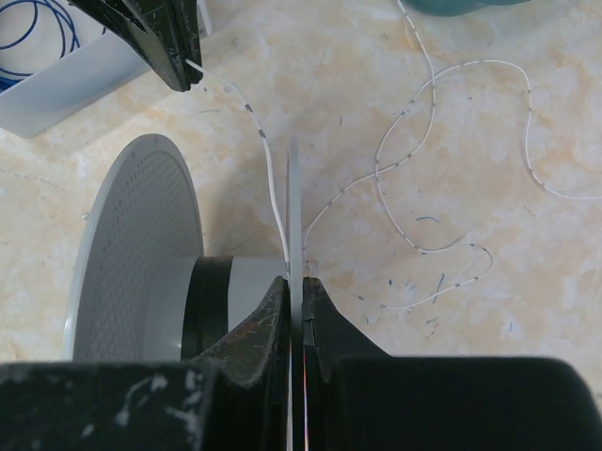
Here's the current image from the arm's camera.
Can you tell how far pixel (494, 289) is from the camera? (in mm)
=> 319 mm
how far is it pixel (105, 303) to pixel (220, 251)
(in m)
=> 0.178 m
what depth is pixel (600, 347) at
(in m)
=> 0.320 m
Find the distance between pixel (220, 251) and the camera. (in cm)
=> 31.1 cm
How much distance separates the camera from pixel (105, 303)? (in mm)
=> 132 mm
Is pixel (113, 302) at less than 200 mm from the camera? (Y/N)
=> Y
